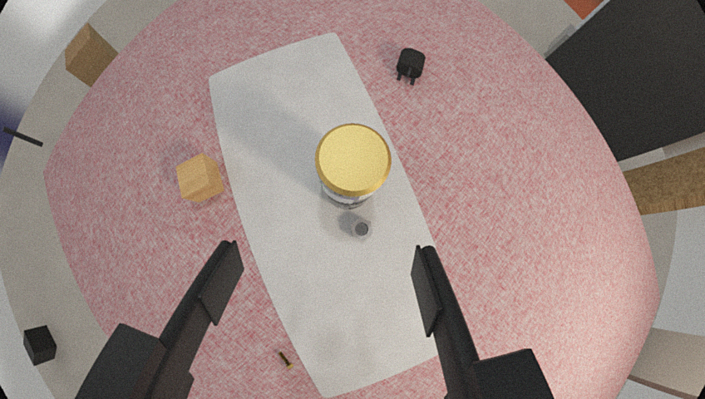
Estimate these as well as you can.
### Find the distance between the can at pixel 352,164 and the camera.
20.4 centimeters

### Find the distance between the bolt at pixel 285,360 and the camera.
28.2 centimeters

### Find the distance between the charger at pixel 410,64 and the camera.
32.6 centimeters

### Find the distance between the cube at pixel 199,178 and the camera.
27.0 centimeters

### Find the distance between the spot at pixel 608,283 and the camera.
34.0 centimeters

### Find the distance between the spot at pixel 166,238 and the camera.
29.8 centimeters

